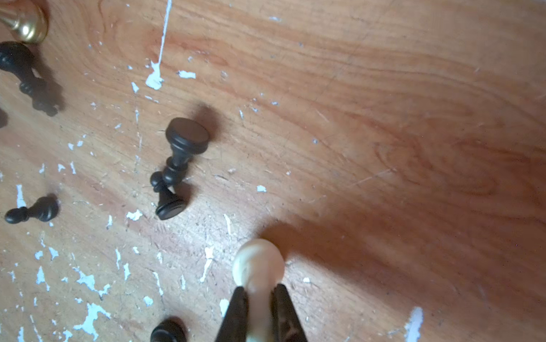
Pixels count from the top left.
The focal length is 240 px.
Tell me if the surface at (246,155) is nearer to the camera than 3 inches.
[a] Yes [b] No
[b]
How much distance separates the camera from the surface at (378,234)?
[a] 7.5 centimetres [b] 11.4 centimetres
[b]
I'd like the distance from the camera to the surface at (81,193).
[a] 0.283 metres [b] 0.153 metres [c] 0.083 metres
[b]
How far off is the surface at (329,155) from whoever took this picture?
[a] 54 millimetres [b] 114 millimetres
[b]
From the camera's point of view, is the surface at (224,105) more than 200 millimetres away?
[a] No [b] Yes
[a]
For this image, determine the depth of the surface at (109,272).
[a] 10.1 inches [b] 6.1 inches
[b]
